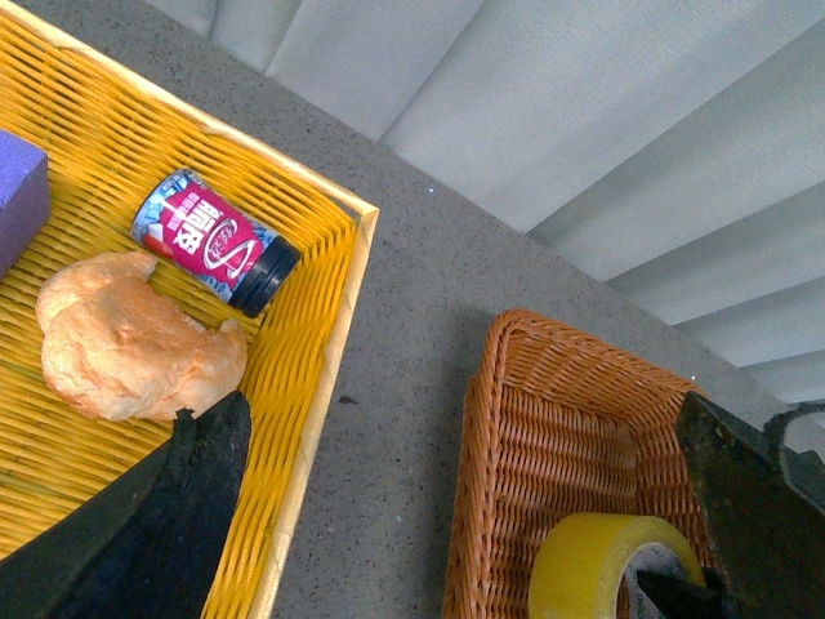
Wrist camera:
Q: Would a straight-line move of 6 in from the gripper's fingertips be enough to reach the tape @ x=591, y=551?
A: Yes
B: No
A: B: No
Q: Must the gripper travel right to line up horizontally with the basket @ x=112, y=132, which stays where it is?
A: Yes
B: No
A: B: No
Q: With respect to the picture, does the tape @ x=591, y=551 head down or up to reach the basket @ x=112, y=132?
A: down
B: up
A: B: up
